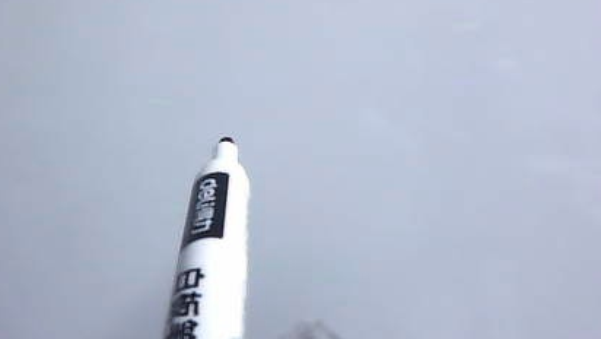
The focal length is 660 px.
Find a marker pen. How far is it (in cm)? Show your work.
Location: (207, 287)
Edge pixels: (169, 294), (242, 308)
Size in pixels = √((242 − 169)² + (308 − 294)²) = 74 px
True size ≈ 1.4 cm
Distance from the camera = focal length × true size / size in pixels = 660 × 1.4 / 74 = 12.5 cm
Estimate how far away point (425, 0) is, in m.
0.29
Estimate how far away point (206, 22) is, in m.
0.32
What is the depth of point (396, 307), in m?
0.29
